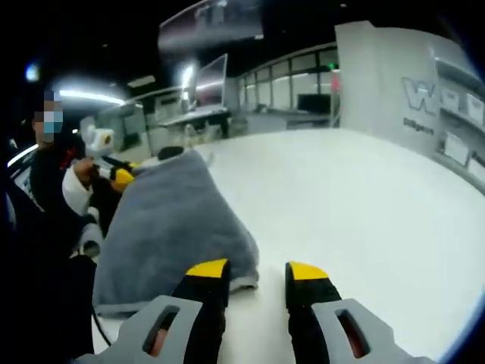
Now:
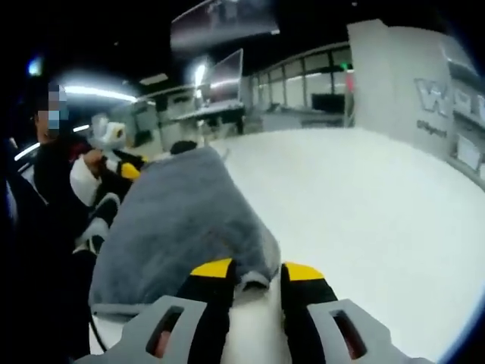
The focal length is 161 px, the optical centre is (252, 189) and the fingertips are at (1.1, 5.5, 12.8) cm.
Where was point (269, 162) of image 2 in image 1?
[251, 165]
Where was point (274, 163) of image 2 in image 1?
[256, 166]
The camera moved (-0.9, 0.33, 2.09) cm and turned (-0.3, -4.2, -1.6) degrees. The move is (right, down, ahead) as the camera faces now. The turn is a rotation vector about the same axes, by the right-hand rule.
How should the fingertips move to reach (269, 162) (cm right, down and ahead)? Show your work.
Match in image 1: (251, 165)
Lens distortion: small
With the camera's turn undone = (251, 165) rotated by (0.3, 4.2, 1.6) degrees = (264, 164)
Parallax in x = 264 - 269 = -5 px, too small to triangulate
Depth ≈ 35.4 cm
Right of the camera = (x - centre x) × depth / focal length = (269 - 252) × 35.4 / 161 = 3.7 cm
Down from the camera = (y - centre y) × depth / focal length = (162 - 189) × 35.4 / 161 = -5.9 cm
Offset = (right, down, depth) - fingertips = (3.7, -5.9, 35.4) - (1.1, 5.5, 12.8) = (2.6, -11.4, 22.6) cm
Would closing now pinch that exact spot? no
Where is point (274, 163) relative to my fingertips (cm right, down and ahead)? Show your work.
Match in image 1: (256, 166)
Lens distortion: small
With the camera's turn undone = (256, 166) rotated by (0.3, 4.2, 1.6) degrees = (269, 165)
Parallax in x = 269 - 274 = -5 px, too small to triangulate
Depth ≈ 34.8 cm
Right of the camera = (x - centre x) × depth / focal length = (274 - 252) × 34.8 / 161 = 4.8 cm
Down from the camera = (y - centre y) × depth / focal length = (163 - 189) × 34.8 / 161 = -5.6 cm
Offset = (right, down, depth) - fingertips = (4.8, -5.6, 34.8) - (1.1, 5.5, 12.8) = (3.7, -11.1, 22.0) cm
Would closing now pinch that exact spot? no
